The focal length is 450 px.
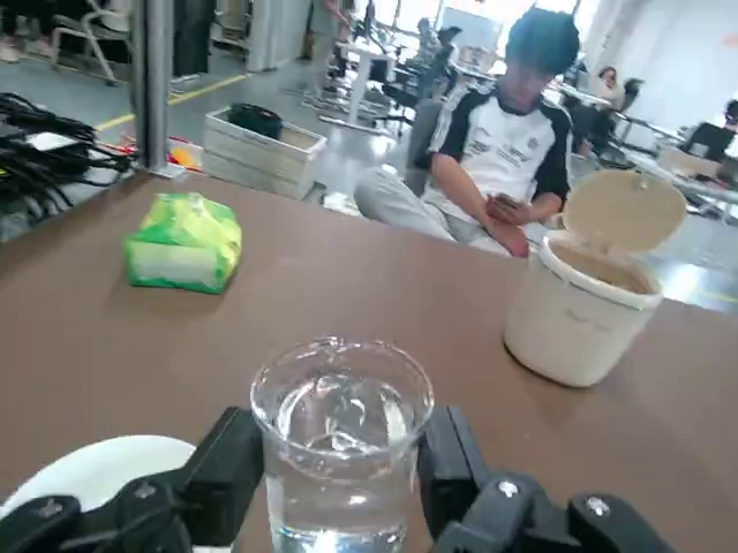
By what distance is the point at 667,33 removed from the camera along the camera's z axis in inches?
186.98

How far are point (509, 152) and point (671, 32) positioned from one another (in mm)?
4862

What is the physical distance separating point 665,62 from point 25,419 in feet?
20.234

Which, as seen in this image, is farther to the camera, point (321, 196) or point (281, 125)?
point (321, 196)

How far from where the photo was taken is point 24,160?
56.0 cm

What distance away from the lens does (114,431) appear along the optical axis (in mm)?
327

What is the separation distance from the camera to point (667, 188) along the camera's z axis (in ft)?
1.462

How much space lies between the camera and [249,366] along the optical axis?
41.5 centimetres

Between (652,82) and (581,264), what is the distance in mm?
5675

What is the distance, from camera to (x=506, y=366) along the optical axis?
51.1 centimetres

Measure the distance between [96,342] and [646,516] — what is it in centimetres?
50.3

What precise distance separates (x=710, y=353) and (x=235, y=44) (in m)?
6.973

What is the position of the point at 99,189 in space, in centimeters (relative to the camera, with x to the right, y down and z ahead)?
(-39.4, -13.3, 63.8)

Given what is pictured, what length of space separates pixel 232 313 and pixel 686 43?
5.979 meters

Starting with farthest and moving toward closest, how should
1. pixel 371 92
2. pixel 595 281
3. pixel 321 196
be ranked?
pixel 371 92
pixel 321 196
pixel 595 281

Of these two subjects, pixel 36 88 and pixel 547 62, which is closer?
pixel 547 62

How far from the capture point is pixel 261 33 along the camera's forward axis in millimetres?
5598

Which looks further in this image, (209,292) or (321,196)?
(321,196)

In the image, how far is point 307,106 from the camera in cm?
492.8

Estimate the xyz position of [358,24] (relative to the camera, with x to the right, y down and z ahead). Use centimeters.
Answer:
(-15.7, -277.0, 477.7)

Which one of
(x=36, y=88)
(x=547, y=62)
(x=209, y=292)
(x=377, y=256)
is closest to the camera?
(x=209, y=292)

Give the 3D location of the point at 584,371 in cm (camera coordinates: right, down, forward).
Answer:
(23.3, 10.0, 48.9)

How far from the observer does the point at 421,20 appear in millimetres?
4732
